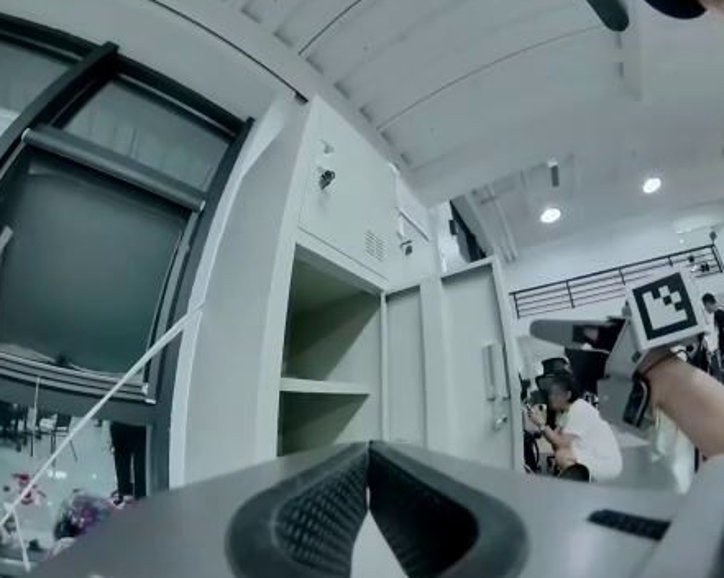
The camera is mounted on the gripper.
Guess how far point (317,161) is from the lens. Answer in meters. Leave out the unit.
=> 0.508
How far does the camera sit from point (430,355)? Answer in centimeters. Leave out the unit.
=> 44.4
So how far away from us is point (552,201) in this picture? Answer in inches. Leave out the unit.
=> 187.3
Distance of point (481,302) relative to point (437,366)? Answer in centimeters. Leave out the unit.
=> 14.3
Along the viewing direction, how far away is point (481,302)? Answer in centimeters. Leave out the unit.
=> 42.4
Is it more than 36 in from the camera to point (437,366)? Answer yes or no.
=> No
